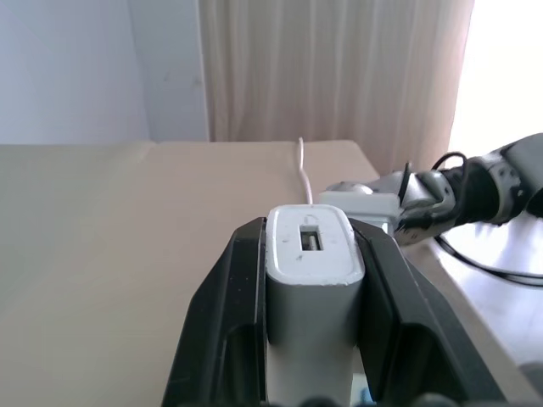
<question>Depth-wise, which is further back, the pale curtain @ (339, 69) or the white charger @ (311, 255)?
(A) the white charger
(B) the pale curtain</question>
<answer>B</answer>
<question>camera to point (465, 36) distance pls
(A) 4 feet
(B) 2 feet</question>
<answer>A</answer>
<question>I'd like the distance from the camera to point (410, 104).
(A) 10 feet
(B) 4 feet
(C) 7 feet</question>
<answer>B</answer>
<question>More than 3.1 feet between the camera and point (333, 16)?
(A) No
(B) Yes</question>
<answer>B</answer>
<question>Estimate depth: point (382, 26).
(A) 6 feet
(B) 10 feet
(C) 4 feet
(D) 2 feet</question>
<answer>C</answer>
<question>Next: depth of point (35, 97) minus depth of point (469, 186).
(A) 4 feet
(B) 3 feet
(C) 2 feet
(D) 1 foot</question>
<answer>C</answer>
<question>I want to know how far point (51, 30) is from the camera.
(A) 1 foot
(B) 6 feet
(C) 12 feet
(D) 3 feet</question>
<answer>D</answer>
